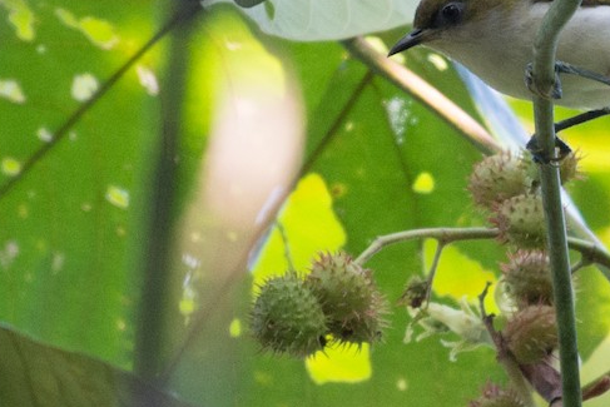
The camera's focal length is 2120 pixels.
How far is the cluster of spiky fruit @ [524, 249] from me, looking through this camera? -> 22.6 inches.
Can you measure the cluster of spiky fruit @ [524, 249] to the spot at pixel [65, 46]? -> 7.3 inches.
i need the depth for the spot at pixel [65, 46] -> 26.5 inches.
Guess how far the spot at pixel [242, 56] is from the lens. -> 27.3 inches.
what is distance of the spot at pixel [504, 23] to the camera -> 28.7 inches.
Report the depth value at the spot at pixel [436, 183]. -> 27.8 inches.
